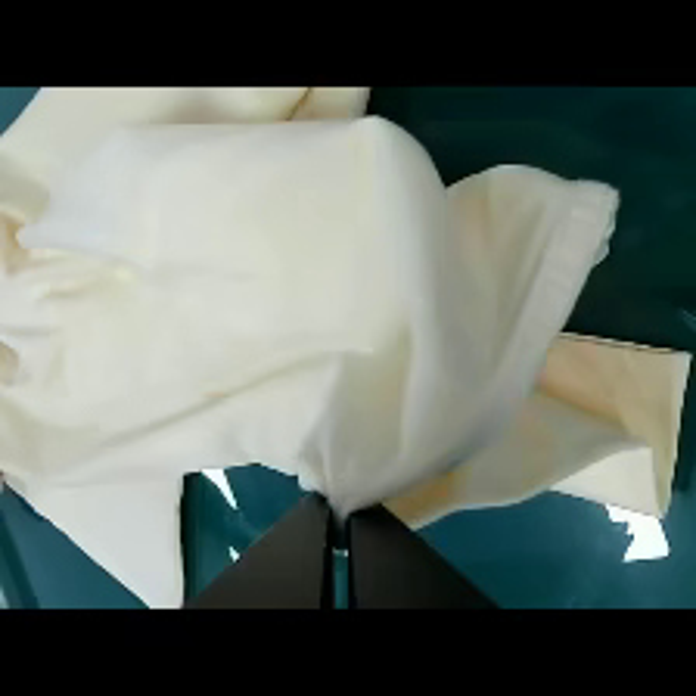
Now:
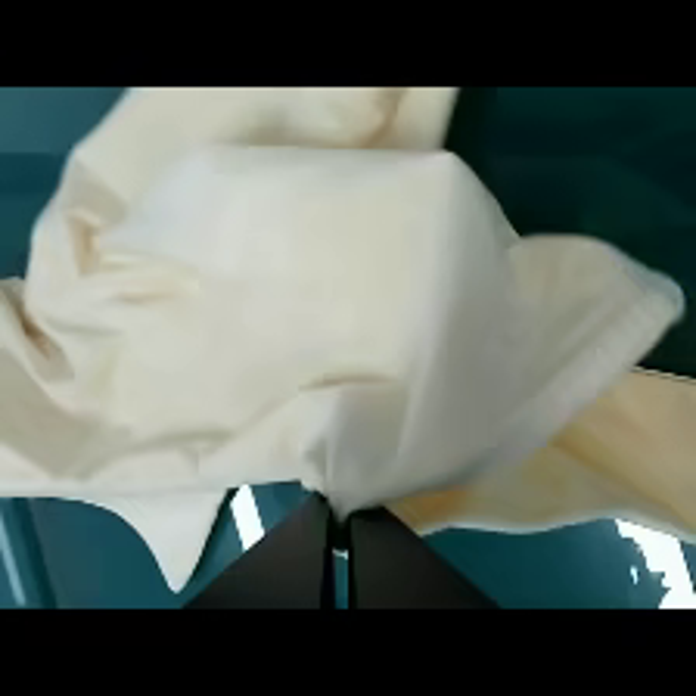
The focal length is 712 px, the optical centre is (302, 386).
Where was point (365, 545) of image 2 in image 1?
on the gripper
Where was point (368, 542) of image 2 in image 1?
on the gripper
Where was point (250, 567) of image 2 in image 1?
on the gripper
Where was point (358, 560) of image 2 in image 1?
on the gripper
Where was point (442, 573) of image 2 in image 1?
on the gripper
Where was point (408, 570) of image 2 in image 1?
on the gripper
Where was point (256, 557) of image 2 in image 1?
on the gripper
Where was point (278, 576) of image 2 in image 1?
on the gripper
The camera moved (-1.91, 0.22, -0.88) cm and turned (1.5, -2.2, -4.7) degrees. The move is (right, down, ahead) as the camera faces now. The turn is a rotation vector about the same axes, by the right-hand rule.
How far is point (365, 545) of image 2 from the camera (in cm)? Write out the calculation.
Same point in image 1: it moves with the camera, so can't triangulate
Depth ≈ 13.1 cm
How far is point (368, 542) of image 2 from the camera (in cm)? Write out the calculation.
Same point in image 1: it moves with the camera, so can't triangulate
Depth ≈ 13.1 cm
